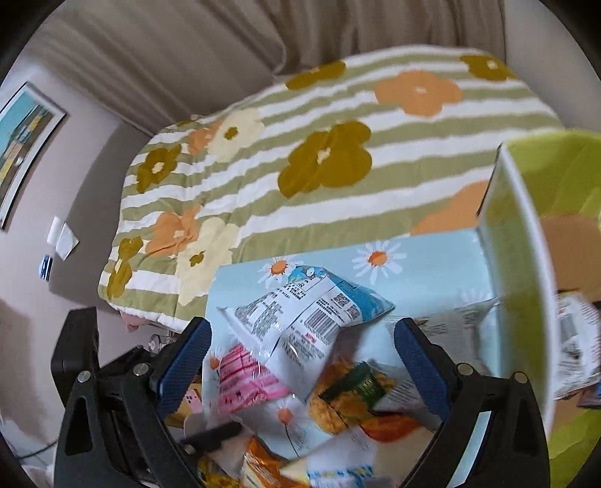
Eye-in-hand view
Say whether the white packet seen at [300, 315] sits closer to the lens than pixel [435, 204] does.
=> yes
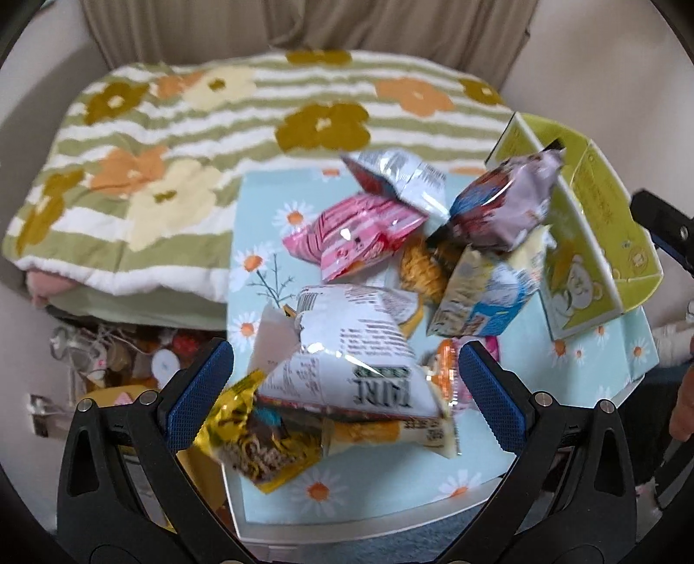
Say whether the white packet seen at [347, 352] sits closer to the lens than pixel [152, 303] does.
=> yes
